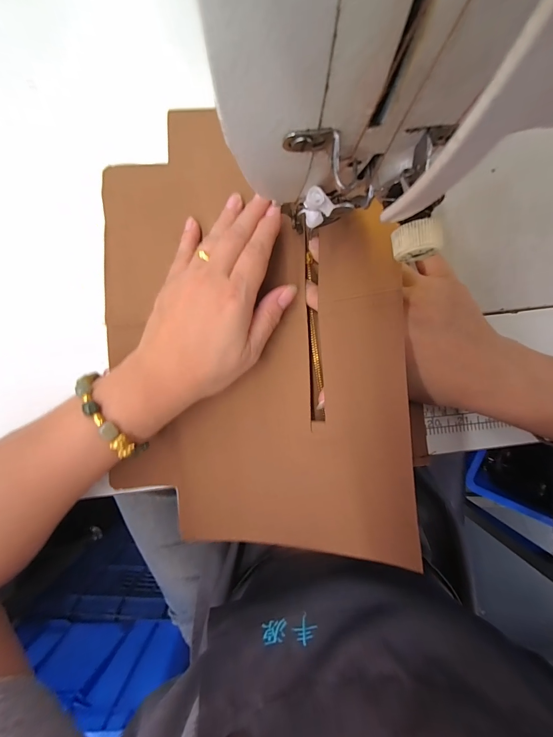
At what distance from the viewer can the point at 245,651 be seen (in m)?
0.210

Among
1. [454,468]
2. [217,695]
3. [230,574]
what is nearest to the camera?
[217,695]

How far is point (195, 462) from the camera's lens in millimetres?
251

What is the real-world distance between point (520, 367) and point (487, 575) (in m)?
1.324

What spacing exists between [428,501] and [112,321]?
443mm

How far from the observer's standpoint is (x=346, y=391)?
223mm

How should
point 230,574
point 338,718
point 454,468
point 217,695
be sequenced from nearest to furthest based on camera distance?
point 338,718 → point 217,695 → point 230,574 → point 454,468

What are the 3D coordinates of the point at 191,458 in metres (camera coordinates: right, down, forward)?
(-0.070, 0.074, 0.251)

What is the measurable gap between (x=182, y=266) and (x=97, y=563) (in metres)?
0.844

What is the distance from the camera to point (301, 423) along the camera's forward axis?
242 mm

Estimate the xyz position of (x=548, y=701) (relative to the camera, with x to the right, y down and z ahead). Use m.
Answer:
(0.151, 0.185, 0.169)

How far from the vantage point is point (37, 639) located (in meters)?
0.536

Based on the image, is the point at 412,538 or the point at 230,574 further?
the point at 230,574

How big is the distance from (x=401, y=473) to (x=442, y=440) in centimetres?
7.7

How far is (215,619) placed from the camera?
249mm

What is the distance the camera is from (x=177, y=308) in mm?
212

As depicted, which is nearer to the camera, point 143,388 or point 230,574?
point 143,388

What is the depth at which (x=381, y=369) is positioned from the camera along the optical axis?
207 mm

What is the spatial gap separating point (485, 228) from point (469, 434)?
0.172m

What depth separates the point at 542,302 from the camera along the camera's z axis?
0.256 meters

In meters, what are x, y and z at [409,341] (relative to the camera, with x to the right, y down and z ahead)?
(0.088, -0.018, 0.201)

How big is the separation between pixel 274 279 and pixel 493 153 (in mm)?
213
